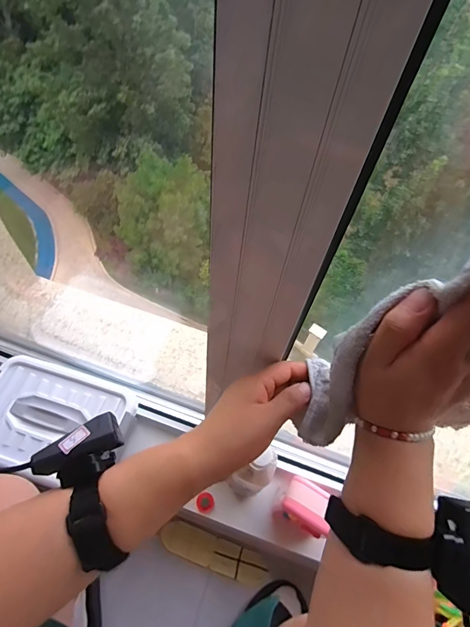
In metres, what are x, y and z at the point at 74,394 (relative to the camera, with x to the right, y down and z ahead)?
(-0.270, 0.137, 0.625)

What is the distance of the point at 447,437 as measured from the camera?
801 millimetres

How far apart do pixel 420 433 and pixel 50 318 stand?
2.657 ft

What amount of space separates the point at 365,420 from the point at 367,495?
54mm

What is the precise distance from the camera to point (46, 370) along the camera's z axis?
2.104ft

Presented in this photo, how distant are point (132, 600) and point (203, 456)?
2.065 ft

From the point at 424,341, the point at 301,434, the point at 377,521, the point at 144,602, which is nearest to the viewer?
the point at 424,341

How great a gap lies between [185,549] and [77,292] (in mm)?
641

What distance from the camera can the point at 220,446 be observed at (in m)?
0.298

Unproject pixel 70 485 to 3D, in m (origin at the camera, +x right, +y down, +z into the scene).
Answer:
(-0.131, 0.137, 0.296)

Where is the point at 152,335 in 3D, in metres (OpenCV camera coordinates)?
(-0.194, 0.052, 0.873)

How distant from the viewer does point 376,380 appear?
260 mm

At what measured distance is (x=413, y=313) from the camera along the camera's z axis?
240 mm

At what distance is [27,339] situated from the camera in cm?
80.4

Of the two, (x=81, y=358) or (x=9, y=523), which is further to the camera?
(x=81, y=358)

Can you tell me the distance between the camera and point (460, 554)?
26.4 cm

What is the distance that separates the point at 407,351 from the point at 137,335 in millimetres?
715

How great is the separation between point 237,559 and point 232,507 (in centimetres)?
19.1

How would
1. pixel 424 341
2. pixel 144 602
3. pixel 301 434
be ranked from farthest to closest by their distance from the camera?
1. pixel 144 602
2. pixel 301 434
3. pixel 424 341

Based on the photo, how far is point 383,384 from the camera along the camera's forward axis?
257mm

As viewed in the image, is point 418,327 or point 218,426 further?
point 218,426

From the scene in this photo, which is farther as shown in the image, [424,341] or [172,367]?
[172,367]

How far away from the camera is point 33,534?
266mm
